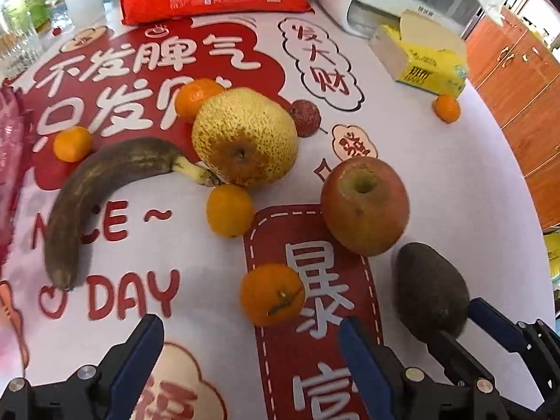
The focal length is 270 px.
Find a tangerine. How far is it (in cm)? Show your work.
Pixel: (271, 295)
Endpoints: (240, 301), (303, 287)
Apparent size = √((303 - 240)² + (301 - 287)²) = 65 px
Actual size ≈ 3.9 cm
Depth = focal length · actual size / apparent size = 270 · 3.9 / 65 = 16.2 cm
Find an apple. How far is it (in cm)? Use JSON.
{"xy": [366, 208], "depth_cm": 15.2}
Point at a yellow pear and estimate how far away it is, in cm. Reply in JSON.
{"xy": [245, 137], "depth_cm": 14.7}
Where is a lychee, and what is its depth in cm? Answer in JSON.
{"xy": [306, 118], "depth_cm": 20.4}
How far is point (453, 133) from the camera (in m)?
0.269
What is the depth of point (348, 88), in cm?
25.8
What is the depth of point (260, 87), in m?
0.240
